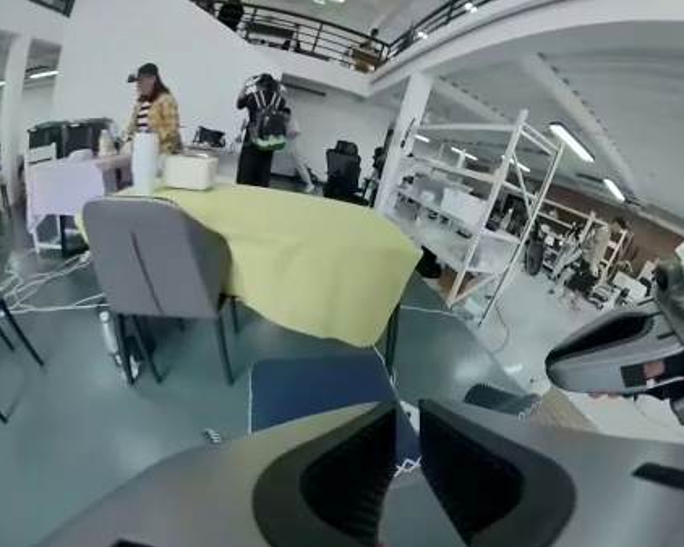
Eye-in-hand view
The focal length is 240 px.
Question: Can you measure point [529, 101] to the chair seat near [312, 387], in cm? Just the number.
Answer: 436.6

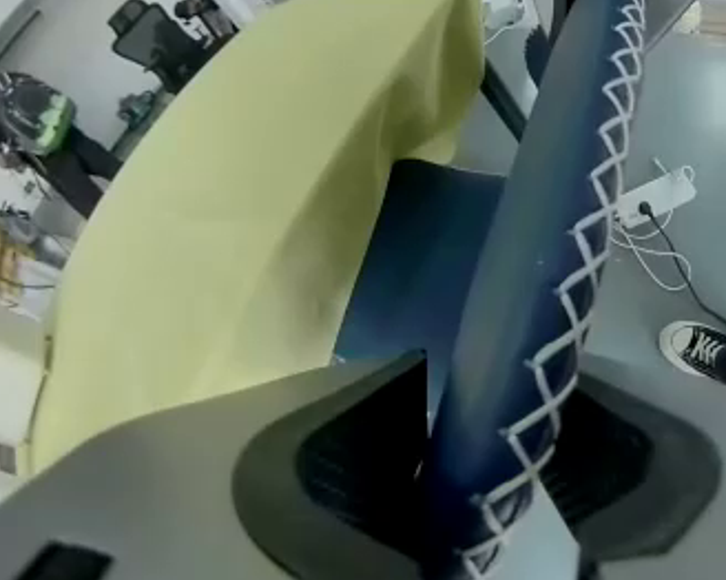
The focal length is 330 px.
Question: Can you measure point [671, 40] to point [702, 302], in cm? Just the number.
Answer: 107.4

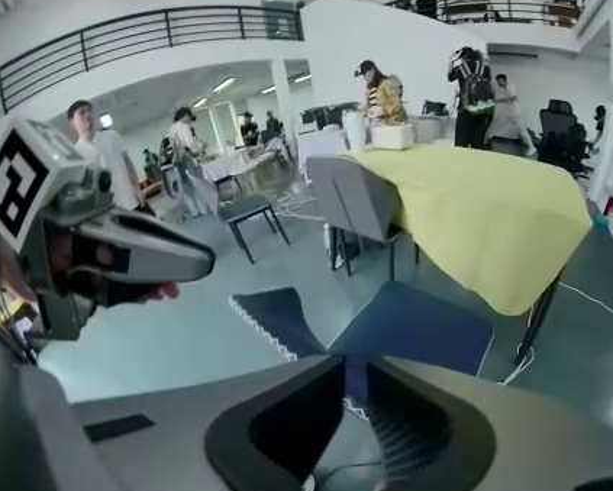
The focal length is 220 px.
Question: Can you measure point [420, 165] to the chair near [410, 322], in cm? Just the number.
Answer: 63.3

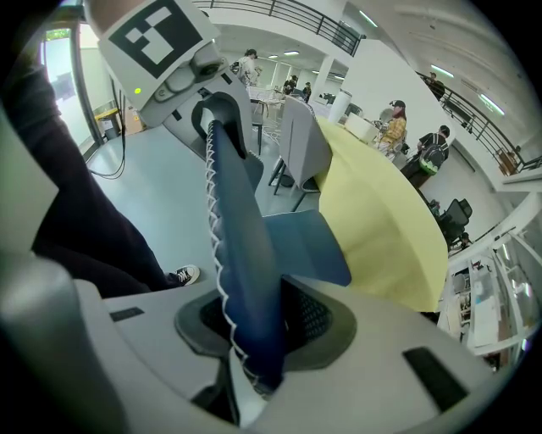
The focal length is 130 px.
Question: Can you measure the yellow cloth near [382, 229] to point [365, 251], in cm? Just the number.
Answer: 10.2

